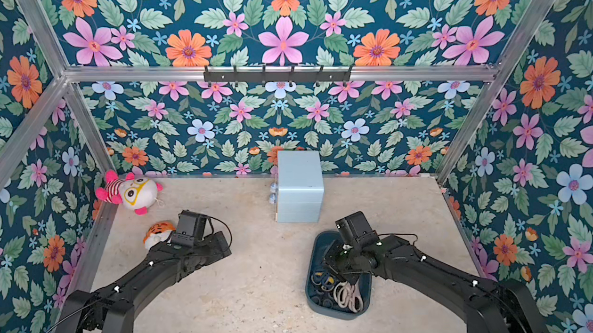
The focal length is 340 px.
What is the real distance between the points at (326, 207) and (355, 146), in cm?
23.7
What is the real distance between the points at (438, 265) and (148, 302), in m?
0.48
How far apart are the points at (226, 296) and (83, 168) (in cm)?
62.2
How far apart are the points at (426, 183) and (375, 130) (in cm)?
28.4
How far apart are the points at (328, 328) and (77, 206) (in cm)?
82.8
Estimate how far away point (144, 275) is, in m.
0.56
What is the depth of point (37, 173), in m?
0.89
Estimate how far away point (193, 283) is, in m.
0.97
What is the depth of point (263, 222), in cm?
111.4
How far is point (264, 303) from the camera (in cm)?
93.3
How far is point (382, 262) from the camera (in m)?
0.65
